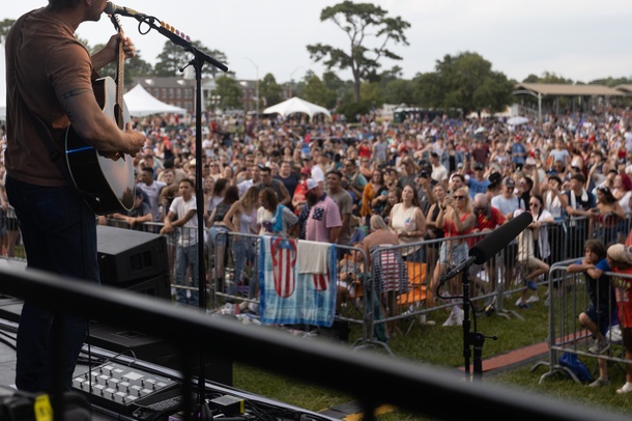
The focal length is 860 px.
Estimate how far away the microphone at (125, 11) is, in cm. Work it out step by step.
Edge pixels: (105, 6), (140, 18)
Actual size across the view ≈ 16.0 cm
Apparent size = √((140 - 105)² + (18 - 6)²) = 37 px
Distance from the camera = focal length × actual size / apparent size = 860 × 16.0 / 37 = 371.9 cm
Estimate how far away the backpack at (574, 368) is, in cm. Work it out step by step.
Edge pixels: (561, 355), (593, 381)
Actual size across the view ≈ 36.6 cm
Apparent size = √((593 - 561)² + (381 - 355)²) = 41 px
Distance from the camera = focal length × actual size / apparent size = 860 × 36.6 / 41 = 767.7 cm
